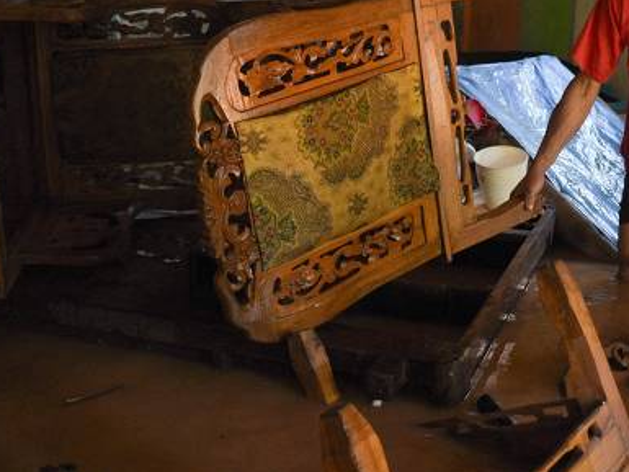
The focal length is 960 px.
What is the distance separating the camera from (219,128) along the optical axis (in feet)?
9.08

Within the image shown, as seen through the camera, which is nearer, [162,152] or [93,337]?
[93,337]

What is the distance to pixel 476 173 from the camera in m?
4.66

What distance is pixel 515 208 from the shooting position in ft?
12.3

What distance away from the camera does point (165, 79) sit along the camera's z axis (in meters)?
4.25

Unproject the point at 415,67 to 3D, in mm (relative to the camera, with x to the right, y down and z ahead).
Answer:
(359, -598, 3368)

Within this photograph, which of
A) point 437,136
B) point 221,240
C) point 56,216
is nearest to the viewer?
point 221,240

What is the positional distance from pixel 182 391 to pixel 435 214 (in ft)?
3.53

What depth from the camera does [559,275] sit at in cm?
232

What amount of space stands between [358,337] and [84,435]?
928 millimetres

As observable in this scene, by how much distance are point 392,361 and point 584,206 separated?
1861 mm

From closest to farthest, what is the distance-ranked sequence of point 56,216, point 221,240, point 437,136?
1. point 221,240
2. point 437,136
3. point 56,216

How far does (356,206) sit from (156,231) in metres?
1.65

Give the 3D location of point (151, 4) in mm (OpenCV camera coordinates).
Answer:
(-682, -976, 4082)

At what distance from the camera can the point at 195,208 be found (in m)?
4.58

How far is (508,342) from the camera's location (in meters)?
3.65

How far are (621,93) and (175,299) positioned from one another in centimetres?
443

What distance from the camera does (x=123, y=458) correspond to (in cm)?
301

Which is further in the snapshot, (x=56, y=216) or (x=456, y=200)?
(x=56, y=216)

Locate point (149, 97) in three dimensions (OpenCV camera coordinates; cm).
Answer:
(-72, -61, 429)

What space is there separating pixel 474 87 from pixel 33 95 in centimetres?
217

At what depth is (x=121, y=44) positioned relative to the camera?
13.8 ft

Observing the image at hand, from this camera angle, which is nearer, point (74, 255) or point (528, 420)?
point (528, 420)
